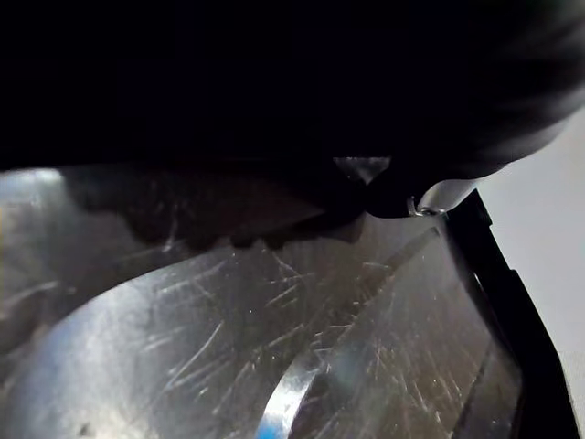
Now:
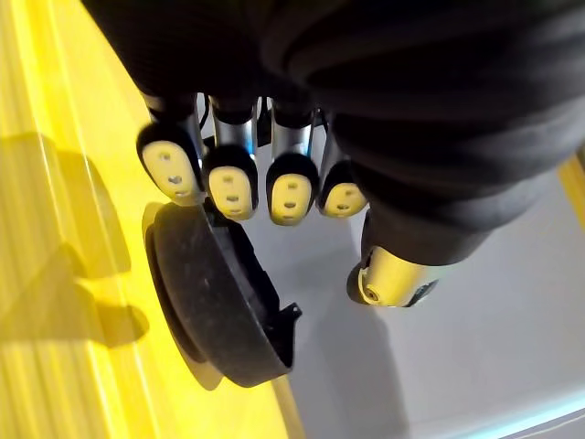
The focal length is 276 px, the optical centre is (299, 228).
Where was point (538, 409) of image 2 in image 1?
out of view
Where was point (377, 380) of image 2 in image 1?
out of view
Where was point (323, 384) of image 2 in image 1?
out of view
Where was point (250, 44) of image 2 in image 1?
moved
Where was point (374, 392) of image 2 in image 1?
out of view
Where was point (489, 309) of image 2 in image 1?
out of view
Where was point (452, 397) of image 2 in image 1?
out of view
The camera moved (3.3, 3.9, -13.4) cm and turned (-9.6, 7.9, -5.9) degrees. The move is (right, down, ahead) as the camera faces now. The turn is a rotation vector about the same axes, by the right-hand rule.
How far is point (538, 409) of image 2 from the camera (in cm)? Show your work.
Same point in image 1: out of view, so can't triangulate
Depth ≈ 77.8 cm
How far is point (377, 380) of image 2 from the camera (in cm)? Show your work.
Same point in image 1: out of view, so can't triangulate
Depth ≈ 77.9 cm
